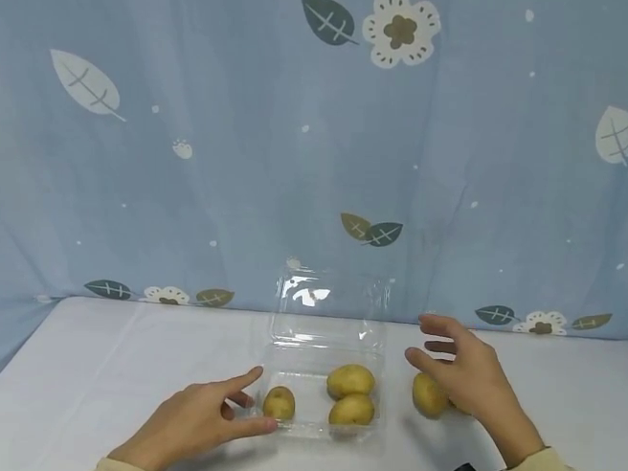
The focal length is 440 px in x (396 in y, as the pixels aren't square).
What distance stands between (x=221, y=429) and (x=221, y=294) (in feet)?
0.94

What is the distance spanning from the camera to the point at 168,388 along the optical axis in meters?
0.61

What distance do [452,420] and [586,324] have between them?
1.091 feet

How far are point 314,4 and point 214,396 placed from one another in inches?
18.75

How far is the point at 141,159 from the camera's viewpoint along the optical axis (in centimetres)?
57.9

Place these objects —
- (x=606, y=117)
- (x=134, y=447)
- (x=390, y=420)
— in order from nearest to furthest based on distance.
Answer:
(x=134, y=447)
(x=606, y=117)
(x=390, y=420)

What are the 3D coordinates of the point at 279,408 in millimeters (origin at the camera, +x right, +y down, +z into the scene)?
(-42, 238, 539)

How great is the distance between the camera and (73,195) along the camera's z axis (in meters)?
0.62

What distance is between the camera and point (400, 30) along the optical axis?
1.558ft

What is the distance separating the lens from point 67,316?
70.6 centimetres

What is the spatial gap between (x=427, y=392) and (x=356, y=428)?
0.380 ft

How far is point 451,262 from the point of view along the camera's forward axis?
0.65 metres

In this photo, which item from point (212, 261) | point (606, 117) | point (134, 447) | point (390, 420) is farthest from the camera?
point (212, 261)

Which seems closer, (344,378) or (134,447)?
(134,447)

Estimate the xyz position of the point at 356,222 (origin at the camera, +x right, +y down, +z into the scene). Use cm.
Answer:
(6.1, -1.9, 62.5)

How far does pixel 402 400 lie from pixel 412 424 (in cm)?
3.6

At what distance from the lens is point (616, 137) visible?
510 mm

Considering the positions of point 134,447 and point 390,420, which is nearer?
point 134,447

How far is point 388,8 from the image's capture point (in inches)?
18.40

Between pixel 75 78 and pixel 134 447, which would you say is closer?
pixel 134 447

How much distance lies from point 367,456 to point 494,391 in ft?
0.70

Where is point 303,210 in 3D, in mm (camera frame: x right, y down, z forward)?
(-13, -37, 617)

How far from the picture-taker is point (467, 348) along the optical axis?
0.45m
